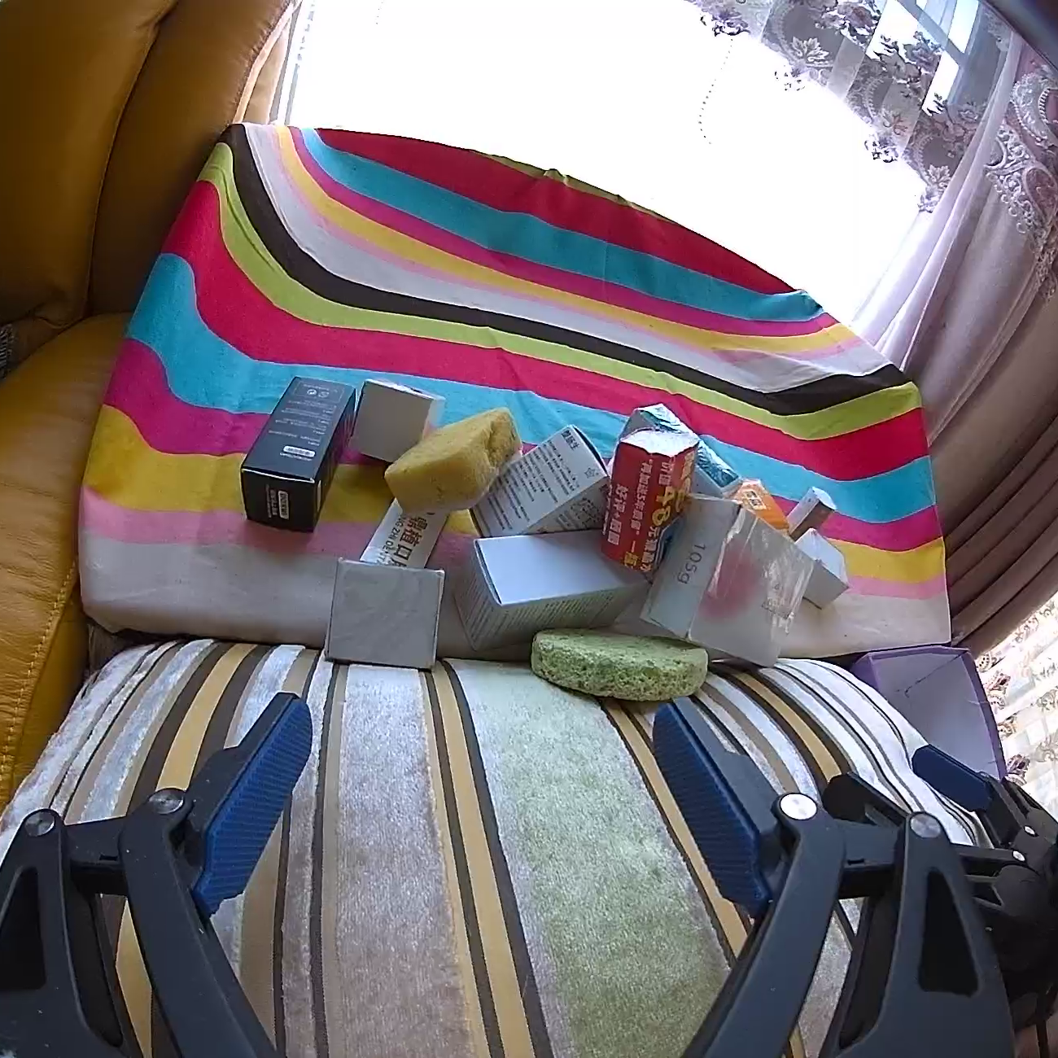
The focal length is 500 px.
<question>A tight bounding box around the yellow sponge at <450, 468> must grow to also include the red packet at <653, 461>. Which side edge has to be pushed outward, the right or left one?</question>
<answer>right</answer>
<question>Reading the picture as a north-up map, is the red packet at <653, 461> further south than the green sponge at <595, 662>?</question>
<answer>no</answer>
